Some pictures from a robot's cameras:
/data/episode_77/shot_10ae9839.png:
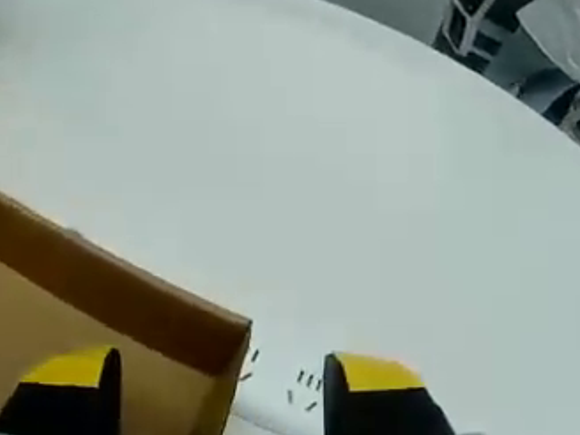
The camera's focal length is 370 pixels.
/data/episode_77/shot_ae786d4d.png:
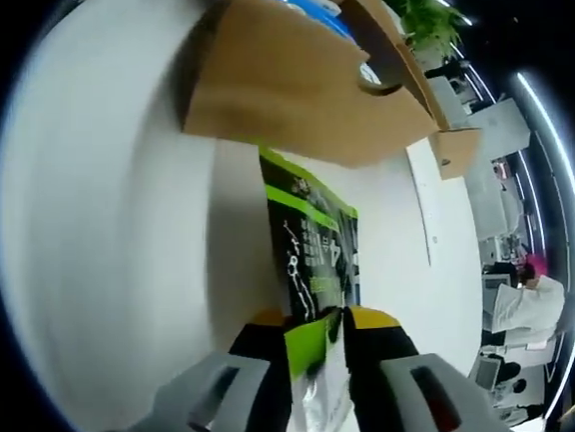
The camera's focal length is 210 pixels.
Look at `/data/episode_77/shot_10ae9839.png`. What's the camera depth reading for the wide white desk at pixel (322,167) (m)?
0.324
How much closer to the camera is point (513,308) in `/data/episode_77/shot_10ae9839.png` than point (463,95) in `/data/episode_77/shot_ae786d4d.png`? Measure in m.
2.800
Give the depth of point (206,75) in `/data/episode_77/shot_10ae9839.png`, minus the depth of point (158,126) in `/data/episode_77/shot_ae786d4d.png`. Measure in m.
0.247
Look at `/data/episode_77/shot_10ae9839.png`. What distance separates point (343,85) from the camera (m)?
0.417
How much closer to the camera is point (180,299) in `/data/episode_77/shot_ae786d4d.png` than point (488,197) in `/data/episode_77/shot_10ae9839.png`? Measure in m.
0.276
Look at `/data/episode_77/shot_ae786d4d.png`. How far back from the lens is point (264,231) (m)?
0.138
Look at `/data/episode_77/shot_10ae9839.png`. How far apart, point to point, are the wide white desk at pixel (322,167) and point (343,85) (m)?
0.148
